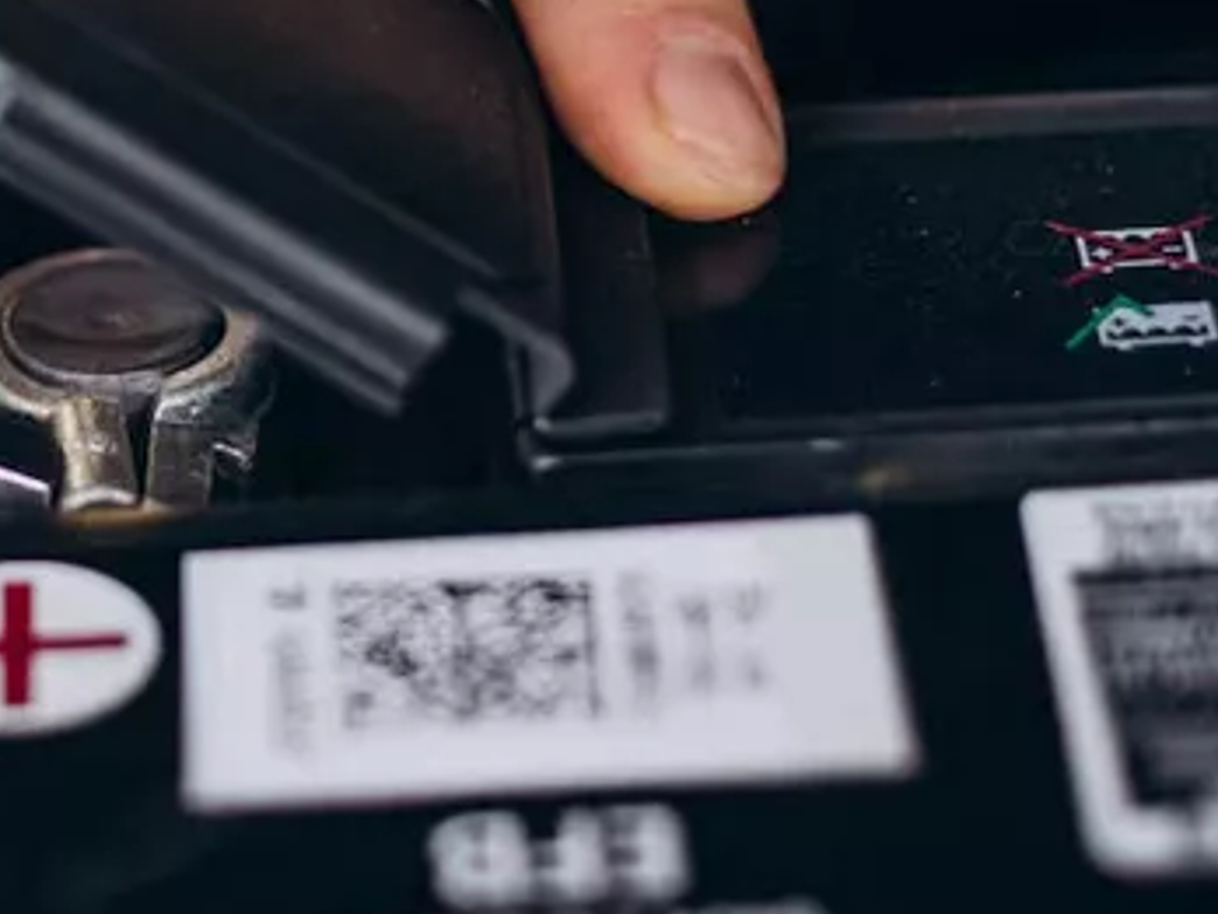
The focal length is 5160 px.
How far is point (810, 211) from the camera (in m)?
0.392
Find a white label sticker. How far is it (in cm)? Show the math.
Position in the image: (540, 667)
Endpoints: (183, 681), (890, 646)
Size in the image = √((890 - 183)² + (681 - 646)²) = 708 px
Real size ≈ 4.8 cm
Distance from the camera = focal length × real size / size in the image = 5160 × 4.8 / 708 = 35.0 cm
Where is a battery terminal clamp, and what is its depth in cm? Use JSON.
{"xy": [71, 397], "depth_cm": 38.2}
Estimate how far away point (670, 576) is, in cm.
35.8
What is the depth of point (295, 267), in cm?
35.6
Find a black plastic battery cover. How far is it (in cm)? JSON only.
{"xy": [253, 57], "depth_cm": 36.6}
